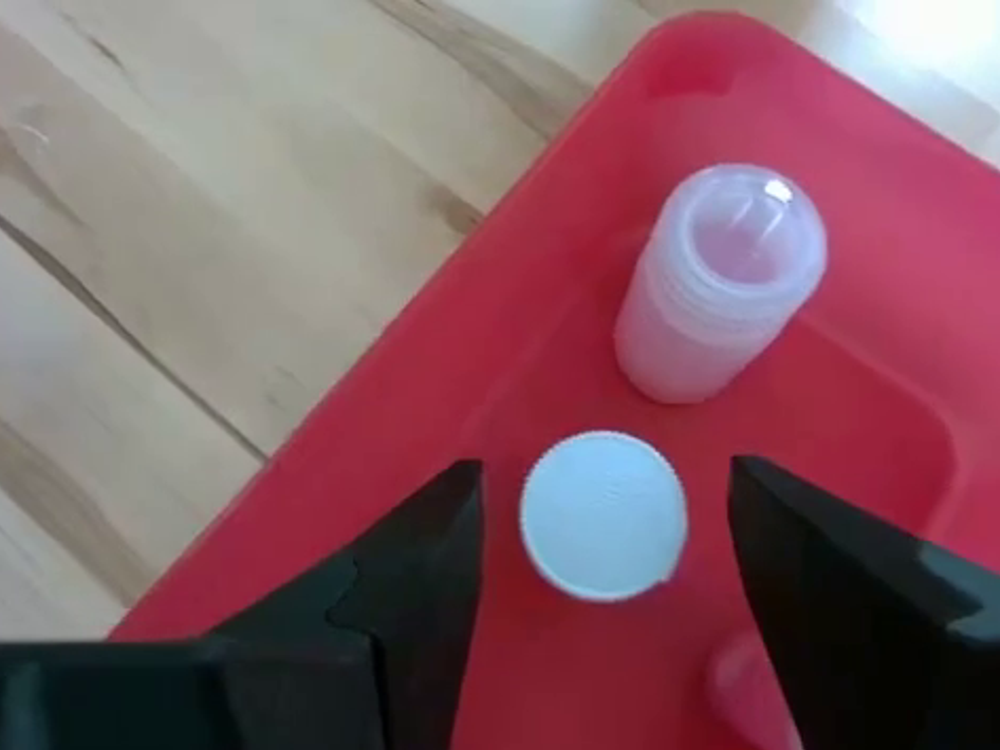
> Swinging the camera left or right would put the red bin at pixel (878,423) closer to the centre of view. Which is it?
(A) left
(B) right
B
> In a right-to-left scan of the image, is the red bin at pixel (878,423) met after or before the midpoint?
(A) before
(B) after
A
